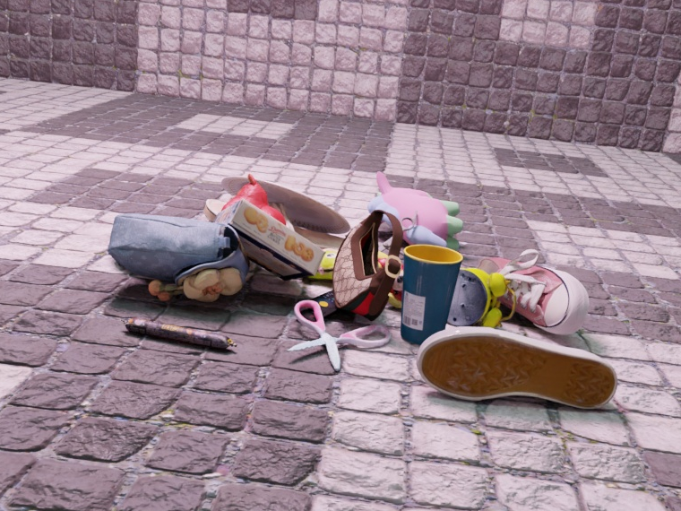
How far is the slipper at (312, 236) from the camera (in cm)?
139.7
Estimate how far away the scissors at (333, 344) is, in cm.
106.8
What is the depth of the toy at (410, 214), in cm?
153.3
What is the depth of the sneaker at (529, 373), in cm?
97.7
